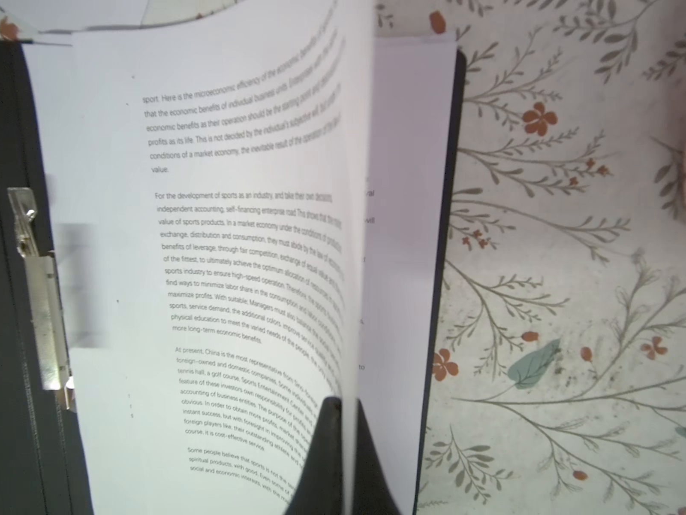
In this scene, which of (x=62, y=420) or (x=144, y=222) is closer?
(x=144, y=222)

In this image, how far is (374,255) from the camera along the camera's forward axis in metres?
0.150

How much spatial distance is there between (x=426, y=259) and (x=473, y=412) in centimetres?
8.9

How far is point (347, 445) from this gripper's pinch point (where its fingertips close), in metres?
0.023

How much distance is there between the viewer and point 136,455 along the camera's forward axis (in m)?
0.186

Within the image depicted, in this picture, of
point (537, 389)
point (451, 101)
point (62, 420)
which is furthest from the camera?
point (62, 420)

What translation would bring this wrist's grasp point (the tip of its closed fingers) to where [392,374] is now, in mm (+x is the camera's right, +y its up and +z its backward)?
(29, -13, -68)

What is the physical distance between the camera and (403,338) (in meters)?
0.159

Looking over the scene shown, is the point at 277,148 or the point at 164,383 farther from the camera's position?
the point at 164,383

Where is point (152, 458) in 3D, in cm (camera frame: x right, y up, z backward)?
(-12.1, -11.9, -18.5)

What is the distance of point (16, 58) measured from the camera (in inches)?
5.80

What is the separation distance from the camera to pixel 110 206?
154mm

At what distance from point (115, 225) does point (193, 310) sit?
0.060 meters

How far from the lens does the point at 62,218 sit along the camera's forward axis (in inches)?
6.24

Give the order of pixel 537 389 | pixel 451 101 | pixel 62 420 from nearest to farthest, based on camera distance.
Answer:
1. pixel 451 101
2. pixel 537 389
3. pixel 62 420

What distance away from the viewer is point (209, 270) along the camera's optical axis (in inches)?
6.06

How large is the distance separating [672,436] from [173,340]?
0.925 ft

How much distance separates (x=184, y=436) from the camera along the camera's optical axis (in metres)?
0.178

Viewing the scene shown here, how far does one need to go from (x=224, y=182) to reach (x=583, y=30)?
18.0 centimetres

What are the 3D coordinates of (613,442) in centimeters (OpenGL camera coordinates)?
(15.2, -9.7, -16.3)

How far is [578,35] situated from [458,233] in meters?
0.097

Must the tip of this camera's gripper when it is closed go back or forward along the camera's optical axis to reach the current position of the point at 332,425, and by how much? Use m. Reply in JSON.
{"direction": "back", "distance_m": 0.017}

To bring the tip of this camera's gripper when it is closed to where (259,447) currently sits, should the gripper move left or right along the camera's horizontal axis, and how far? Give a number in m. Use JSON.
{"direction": "left", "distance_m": 0.048}

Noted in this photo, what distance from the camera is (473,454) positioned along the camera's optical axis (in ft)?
0.562

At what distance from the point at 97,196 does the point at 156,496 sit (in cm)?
18.1

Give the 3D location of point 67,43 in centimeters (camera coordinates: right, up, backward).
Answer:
(-13.9, 10.2, -14.3)
